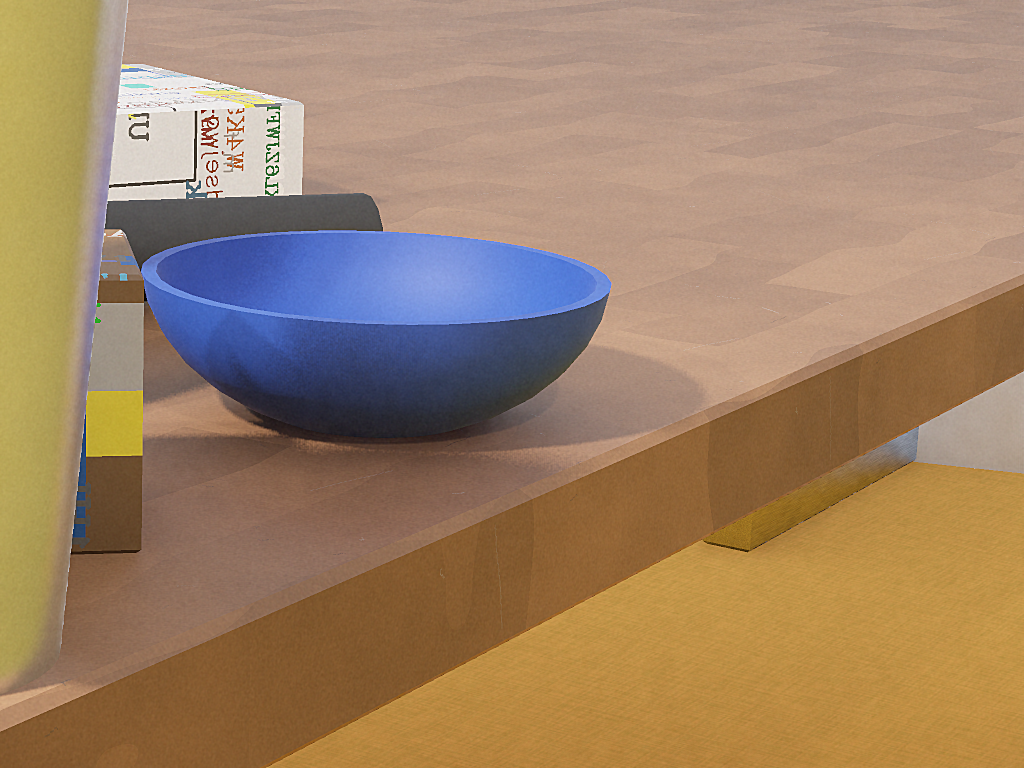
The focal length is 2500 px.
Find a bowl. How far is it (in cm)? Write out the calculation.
Position in the image: (368, 356)
Opposite edges: (164, 334), (593, 334)
Size in pixels = 593 − 164 = 429 px
Physical size ≈ 8.6 cm
Distance from the camera = focal length × physical size ÷ size in pixels = 2500 × 8.6 ÷ 429 = 50.1 cm
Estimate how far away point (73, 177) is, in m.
0.343
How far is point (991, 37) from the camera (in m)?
1.392
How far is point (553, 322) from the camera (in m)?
0.488
